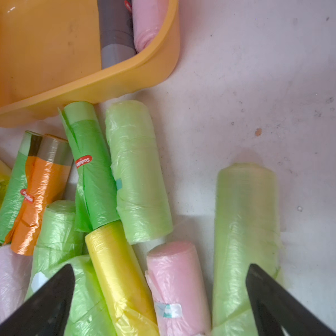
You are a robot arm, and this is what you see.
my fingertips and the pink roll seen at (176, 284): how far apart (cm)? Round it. 9 cm
